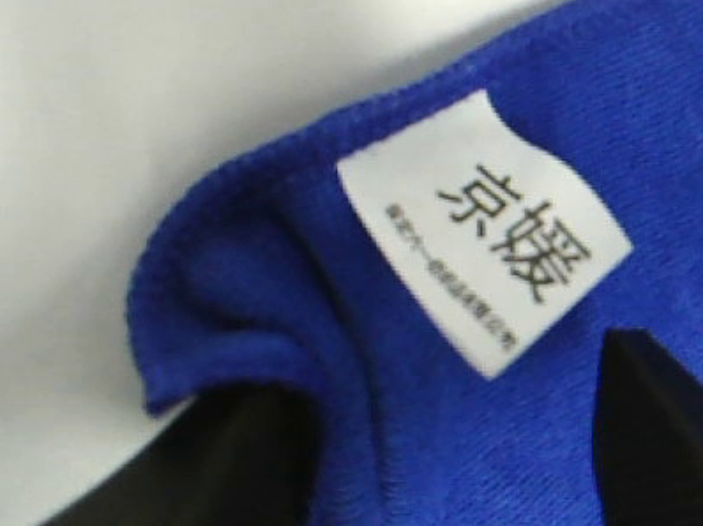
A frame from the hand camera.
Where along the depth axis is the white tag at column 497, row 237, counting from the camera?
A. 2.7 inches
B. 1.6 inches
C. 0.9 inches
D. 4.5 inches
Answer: D.
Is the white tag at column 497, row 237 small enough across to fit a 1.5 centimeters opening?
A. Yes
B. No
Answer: B.
